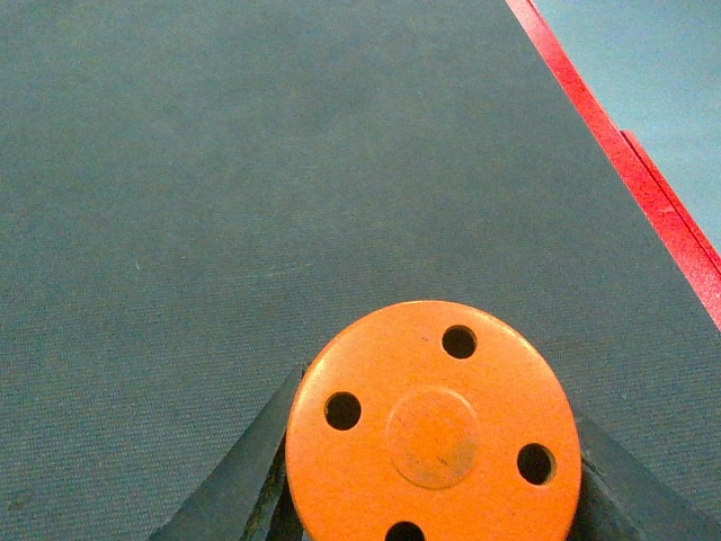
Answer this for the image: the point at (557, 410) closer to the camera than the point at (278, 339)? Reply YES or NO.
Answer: YES
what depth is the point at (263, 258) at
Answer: 0.294 metres
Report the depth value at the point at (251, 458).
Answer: 0.067 metres
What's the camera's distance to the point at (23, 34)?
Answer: 0.451 metres
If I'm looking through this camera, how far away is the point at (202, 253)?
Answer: 0.295 metres
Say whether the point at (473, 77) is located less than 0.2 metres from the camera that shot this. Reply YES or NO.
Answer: NO
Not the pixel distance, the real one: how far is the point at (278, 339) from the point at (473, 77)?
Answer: 0.327 metres
